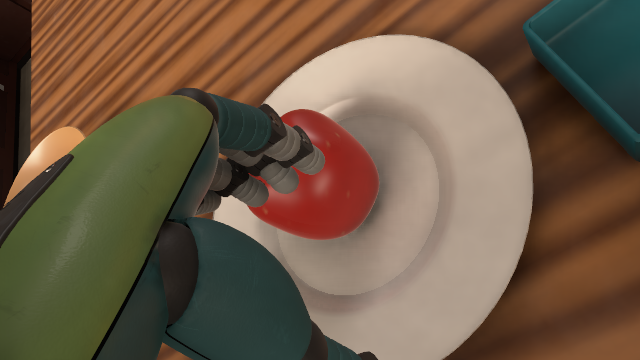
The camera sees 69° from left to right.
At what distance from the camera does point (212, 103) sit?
0.14 metres

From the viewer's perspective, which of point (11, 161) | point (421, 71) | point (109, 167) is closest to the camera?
point (109, 167)

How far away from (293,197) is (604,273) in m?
0.19

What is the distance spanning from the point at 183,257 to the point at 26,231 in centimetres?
2.8

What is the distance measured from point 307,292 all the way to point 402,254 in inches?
3.28

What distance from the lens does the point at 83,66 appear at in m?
0.77

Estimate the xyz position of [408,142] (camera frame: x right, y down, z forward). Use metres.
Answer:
(0.069, -0.029, 0.360)

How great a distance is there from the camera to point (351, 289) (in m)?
0.35

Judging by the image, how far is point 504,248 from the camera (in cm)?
28.1

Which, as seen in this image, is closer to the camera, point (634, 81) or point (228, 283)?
point (228, 283)

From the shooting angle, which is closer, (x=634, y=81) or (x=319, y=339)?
(x=319, y=339)

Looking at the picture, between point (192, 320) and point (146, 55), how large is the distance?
634mm

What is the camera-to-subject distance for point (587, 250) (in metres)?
0.27

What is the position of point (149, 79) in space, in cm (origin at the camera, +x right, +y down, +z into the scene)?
(-23.1, -13.6, 62.9)

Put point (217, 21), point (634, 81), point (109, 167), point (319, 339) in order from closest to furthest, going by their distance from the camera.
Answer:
point (109, 167), point (319, 339), point (634, 81), point (217, 21)

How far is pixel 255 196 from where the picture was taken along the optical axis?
0.22 m

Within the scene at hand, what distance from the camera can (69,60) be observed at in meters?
0.81

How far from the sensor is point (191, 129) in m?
0.12

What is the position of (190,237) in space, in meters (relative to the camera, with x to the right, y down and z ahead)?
(-0.028, 0.012, 0.099)

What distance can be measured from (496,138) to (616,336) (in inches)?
5.22

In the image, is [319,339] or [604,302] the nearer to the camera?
[319,339]

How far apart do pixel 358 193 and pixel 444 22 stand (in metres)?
0.17

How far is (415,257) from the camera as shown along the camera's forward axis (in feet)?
1.07
